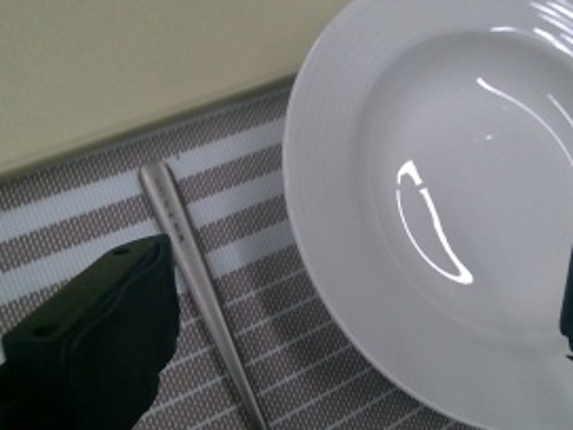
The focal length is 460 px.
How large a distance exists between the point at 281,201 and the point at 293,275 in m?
0.03

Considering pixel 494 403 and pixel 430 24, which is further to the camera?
pixel 430 24

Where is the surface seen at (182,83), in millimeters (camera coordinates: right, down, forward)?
(-46, -58, 210)

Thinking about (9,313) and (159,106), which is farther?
(159,106)

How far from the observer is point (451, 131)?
0.22 meters

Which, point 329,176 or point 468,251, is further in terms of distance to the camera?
point 468,251

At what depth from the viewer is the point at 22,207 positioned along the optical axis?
188 mm

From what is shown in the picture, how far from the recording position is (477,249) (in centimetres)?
20.8

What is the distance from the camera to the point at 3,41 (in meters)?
0.20

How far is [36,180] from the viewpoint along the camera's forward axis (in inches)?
7.52

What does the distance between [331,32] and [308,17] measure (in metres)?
0.04

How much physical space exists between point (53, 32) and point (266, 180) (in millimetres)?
110

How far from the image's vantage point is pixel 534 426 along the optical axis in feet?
0.54

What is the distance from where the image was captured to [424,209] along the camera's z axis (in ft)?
0.68

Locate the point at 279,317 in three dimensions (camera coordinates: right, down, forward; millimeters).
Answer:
(-3, 44, 196)

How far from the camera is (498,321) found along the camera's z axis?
193 millimetres

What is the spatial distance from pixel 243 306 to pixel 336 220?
55mm

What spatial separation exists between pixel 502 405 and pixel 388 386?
4.7 cm

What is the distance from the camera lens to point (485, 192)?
21.5 cm

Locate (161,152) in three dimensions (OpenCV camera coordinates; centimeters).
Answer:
(-5.3, -2.6, 20.2)

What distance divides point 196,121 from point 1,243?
0.09m
